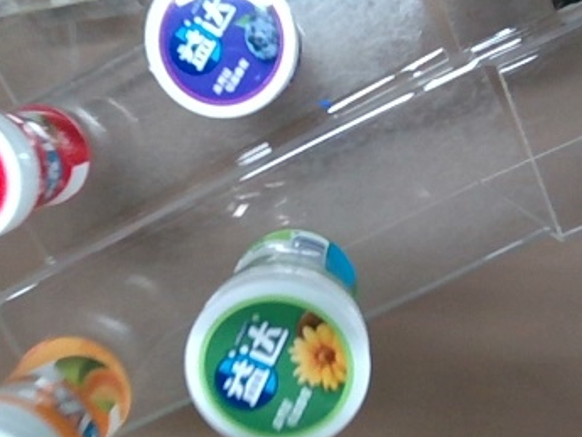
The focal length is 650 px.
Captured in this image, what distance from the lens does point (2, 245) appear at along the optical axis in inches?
17.19

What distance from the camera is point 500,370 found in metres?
0.42

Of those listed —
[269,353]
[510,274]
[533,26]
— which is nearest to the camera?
[269,353]

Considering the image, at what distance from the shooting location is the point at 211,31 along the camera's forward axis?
0.771 ft

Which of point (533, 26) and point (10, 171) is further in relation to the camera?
point (533, 26)

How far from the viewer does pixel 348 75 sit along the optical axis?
39.5 centimetres

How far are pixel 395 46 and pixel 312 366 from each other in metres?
0.25

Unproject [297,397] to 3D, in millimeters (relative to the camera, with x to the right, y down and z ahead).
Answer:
(2, 53, 193)

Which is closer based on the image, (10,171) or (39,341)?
(10,171)

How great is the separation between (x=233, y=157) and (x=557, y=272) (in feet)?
0.72

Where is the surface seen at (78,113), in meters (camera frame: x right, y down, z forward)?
(-0.134, -0.066, 0.414)

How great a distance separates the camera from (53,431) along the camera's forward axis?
0.711 ft

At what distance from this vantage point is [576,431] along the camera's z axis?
429 mm

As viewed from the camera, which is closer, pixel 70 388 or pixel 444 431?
pixel 70 388

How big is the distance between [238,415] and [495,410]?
288 millimetres

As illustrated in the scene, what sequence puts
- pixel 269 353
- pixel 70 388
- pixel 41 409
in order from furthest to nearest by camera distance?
pixel 70 388, pixel 41 409, pixel 269 353

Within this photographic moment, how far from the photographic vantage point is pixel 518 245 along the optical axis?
273 mm

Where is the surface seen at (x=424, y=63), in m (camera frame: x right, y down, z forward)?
(0.080, -0.093, 0.389)

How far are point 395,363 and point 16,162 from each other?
27.7 cm

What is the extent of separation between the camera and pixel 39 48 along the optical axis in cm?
40.5

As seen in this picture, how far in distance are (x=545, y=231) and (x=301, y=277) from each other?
131 millimetres

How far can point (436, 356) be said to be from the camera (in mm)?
427

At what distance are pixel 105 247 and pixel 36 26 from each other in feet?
0.63
